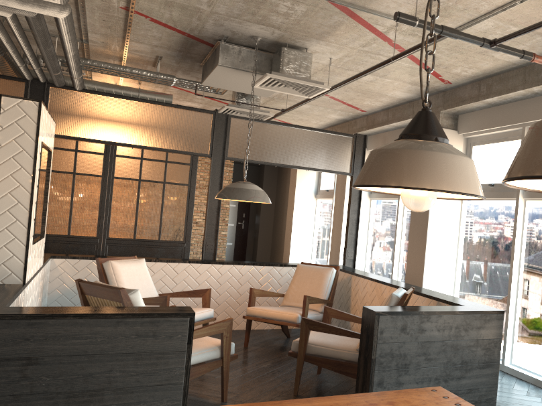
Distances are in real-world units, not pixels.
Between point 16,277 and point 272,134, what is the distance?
4206mm

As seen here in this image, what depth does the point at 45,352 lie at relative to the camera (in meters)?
3.47

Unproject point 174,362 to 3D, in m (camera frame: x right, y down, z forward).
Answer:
(-0.55, 0.96, 3.62)

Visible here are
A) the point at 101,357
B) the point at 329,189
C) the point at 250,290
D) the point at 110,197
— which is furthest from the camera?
the point at 329,189

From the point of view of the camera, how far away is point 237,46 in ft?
19.5

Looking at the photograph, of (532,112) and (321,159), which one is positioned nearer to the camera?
(532,112)

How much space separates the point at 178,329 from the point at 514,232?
355cm

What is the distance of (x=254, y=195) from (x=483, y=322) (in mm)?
2381

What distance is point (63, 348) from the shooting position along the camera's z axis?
3.49m

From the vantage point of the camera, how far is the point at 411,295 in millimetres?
4912

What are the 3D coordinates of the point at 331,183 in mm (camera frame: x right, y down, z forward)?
(1191, -402, 11361)

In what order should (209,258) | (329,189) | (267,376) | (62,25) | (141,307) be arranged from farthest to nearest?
(329,189), (209,258), (267,376), (62,25), (141,307)

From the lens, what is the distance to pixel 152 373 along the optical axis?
3596mm

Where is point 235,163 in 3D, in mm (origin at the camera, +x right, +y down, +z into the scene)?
(-836, -1014, 15272)

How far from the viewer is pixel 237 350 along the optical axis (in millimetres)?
6144

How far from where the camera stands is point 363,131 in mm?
8877

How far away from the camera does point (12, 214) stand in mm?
4540

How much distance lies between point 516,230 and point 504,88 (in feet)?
4.83

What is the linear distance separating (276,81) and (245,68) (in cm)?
51

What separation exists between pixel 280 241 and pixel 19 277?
31.4ft

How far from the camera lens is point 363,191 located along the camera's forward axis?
9.26 m

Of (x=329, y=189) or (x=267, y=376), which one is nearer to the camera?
(x=267, y=376)

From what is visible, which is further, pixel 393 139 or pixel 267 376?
pixel 393 139
